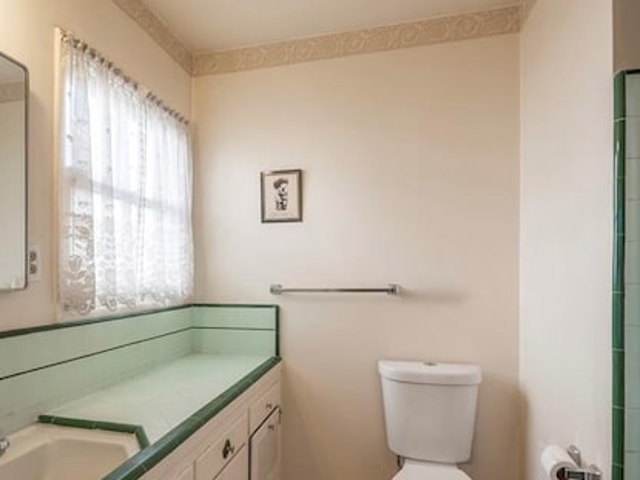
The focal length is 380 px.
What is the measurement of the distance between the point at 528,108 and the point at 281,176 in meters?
1.16

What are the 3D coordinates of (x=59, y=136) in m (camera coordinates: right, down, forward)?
(-0.90, -0.35, 1.24)

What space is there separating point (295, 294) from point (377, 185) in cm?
70

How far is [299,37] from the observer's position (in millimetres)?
2092

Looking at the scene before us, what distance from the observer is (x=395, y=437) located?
1750 millimetres

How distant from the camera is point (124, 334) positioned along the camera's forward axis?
1480 mm

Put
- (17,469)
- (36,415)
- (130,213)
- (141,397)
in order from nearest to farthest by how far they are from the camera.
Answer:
(17,469) < (36,415) < (141,397) < (130,213)

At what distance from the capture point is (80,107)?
4.33 feet

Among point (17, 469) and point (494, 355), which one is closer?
point (17, 469)

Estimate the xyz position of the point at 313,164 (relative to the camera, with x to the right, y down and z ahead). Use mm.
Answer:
(-49, -389, 2043)

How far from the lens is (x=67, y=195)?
4.09ft

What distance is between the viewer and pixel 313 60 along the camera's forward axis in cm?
209

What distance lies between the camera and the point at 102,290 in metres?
1.38

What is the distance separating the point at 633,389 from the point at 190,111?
223 centimetres

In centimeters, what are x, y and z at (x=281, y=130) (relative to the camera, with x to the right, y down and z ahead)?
(-22, -58, 208)

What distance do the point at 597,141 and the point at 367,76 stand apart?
44.7 inches

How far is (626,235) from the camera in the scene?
43.3 inches

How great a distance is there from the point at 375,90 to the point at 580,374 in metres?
1.51

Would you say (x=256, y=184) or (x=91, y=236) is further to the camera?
(x=256, y=184)

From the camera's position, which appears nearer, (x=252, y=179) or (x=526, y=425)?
(x=526, y=425)

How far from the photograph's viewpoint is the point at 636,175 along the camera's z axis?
3.61 ft

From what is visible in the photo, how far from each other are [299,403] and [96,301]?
1155 millimetres

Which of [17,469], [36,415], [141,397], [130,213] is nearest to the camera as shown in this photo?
[17,469]
